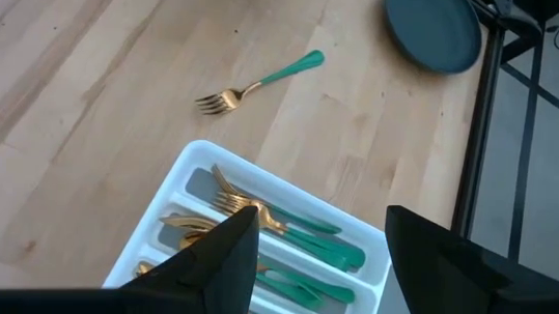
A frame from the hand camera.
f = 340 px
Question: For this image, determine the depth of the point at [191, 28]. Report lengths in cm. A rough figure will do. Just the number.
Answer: 43

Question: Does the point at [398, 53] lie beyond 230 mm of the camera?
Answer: Yes

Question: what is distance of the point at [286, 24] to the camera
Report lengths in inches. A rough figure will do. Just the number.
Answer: 19

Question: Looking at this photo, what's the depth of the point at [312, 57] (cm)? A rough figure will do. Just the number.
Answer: 47

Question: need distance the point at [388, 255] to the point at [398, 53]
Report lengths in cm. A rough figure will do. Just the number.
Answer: 32

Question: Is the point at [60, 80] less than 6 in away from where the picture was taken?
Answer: No

